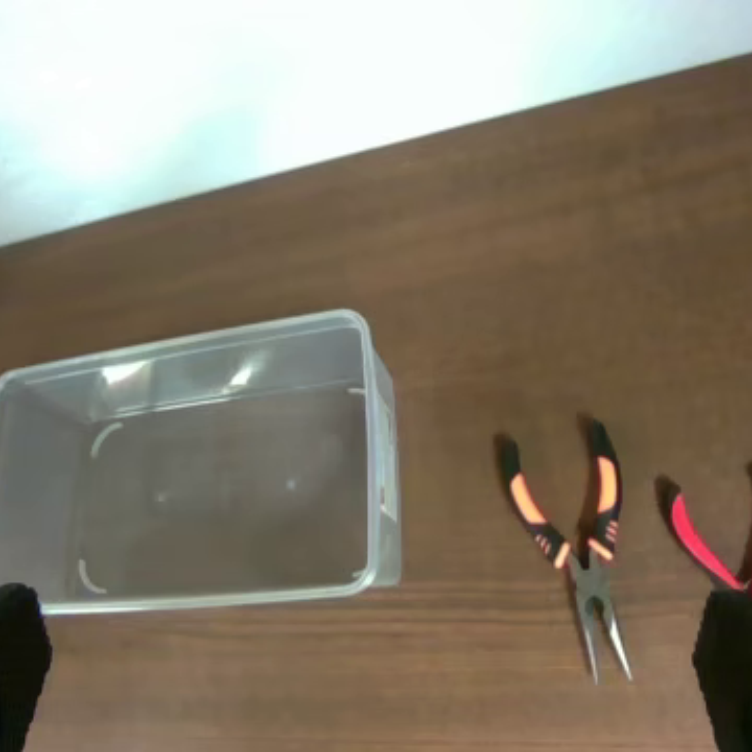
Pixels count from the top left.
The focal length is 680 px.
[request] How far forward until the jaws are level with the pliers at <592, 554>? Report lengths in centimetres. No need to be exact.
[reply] 28
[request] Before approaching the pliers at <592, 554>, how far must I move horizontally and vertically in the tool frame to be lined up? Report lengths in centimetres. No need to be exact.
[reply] right 14 / down 22
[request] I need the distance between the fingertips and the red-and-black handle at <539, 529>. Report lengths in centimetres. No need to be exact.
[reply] 38
